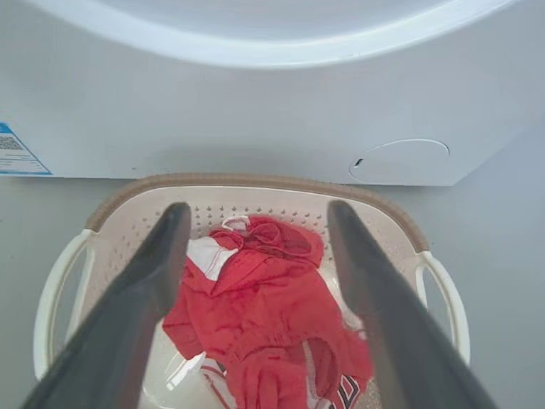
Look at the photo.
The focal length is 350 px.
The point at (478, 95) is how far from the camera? 31.4 centimetres from the camera.
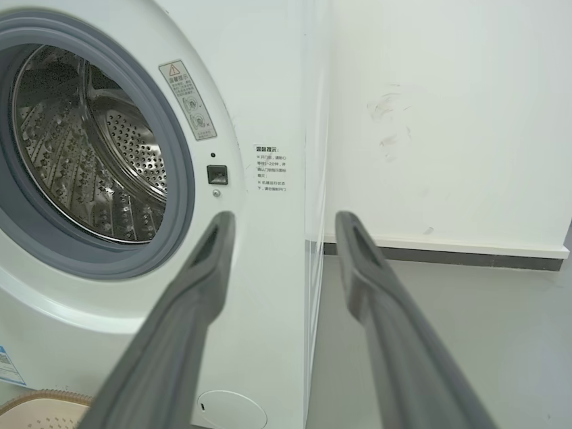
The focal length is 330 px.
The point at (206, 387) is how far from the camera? 51.9 centimetres from the camera.
